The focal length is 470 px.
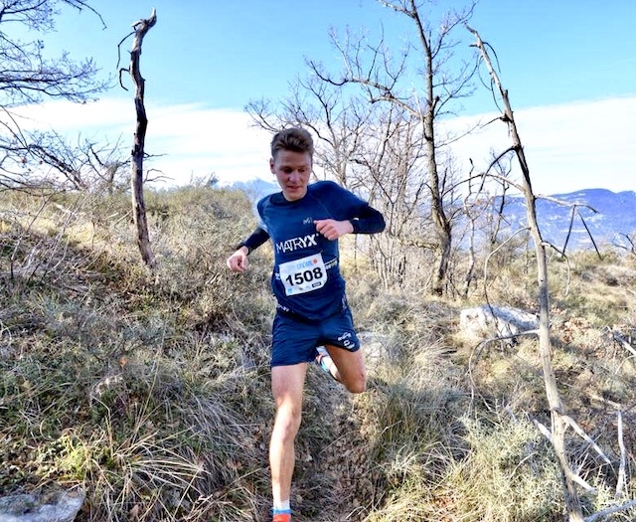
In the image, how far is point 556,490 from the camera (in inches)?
115

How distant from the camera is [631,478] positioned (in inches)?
128

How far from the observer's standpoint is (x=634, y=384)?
16.5ft

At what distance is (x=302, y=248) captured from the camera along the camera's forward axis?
288 cm

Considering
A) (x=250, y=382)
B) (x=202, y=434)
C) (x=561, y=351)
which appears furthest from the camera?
(x=561, y=351)

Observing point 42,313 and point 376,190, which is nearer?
point 42,313

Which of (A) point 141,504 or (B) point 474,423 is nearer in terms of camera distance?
(A) point 141,504

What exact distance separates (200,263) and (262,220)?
2.01m

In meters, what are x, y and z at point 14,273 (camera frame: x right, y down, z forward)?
(-2.54, 0.11, 3.91)

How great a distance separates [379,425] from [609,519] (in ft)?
5.05

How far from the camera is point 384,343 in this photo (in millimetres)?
4730

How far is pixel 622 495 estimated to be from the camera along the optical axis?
2.90m

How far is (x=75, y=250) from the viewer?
4734 mm

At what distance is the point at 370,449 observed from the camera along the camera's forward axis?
349 centimetres

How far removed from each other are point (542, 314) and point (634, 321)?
514 centimetres

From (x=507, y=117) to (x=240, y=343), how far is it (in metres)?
2.95

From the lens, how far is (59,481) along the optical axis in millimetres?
2459

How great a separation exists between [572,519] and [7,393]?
321 cm

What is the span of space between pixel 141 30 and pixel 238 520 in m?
4.79

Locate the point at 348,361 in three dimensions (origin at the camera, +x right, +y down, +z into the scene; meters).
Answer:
(0.20, 0.66, 3.09)

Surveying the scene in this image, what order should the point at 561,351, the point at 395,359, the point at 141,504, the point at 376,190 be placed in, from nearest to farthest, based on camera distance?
the point at 141,504 < the point at 395,359 < the point at 561,351 < the point at 376,190

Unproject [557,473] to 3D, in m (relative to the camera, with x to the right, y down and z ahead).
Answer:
(1.53, 1.36, 2.98)

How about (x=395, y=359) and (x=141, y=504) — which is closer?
(x=141, y=504)
